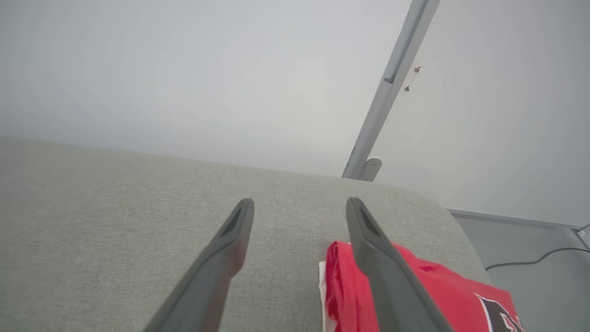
Which is at less depth: the spot at pixel x=59, y=38 or the spot at pixel x=282, y=210? The spot at pixel x=282, y=210.
Which is at less depth: the spot at pixel x=396, y=292 or the spot at pixel x=45, y=116? The spot at pixel x=396, y=292.
Which is at less depth: the spot at pixel x=155, y=62 or the spot at pixel x=183, y=185? The spot at pixel x=183, y=185.
